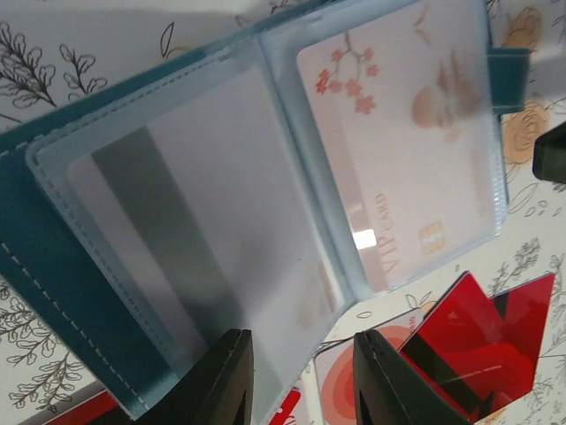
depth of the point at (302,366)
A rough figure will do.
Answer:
13 cm
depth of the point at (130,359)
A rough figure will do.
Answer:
9 cm
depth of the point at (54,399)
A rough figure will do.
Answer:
12 cm
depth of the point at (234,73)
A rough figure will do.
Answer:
10 cm
